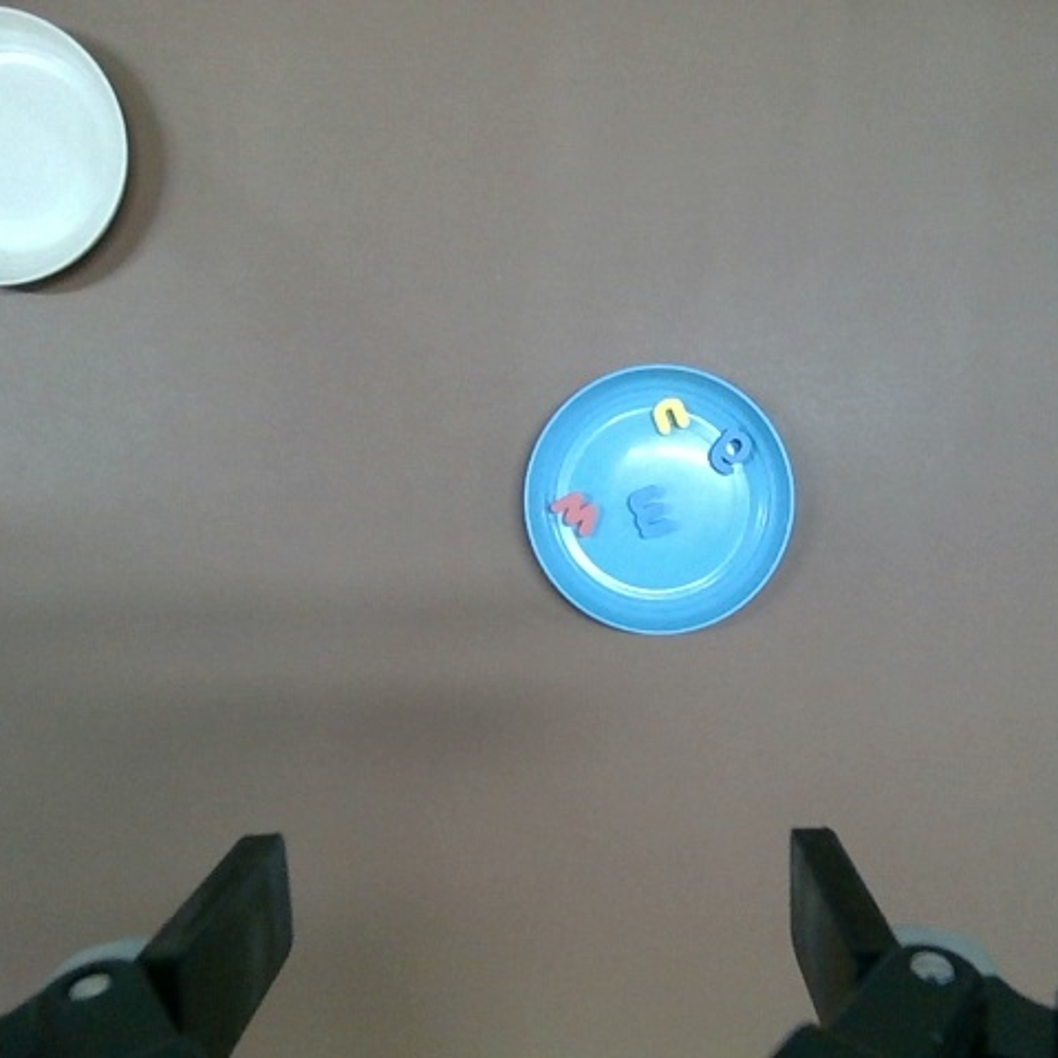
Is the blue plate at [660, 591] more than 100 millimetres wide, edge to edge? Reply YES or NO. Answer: YES
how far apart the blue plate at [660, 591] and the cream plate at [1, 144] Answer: roughly 597 millimetres
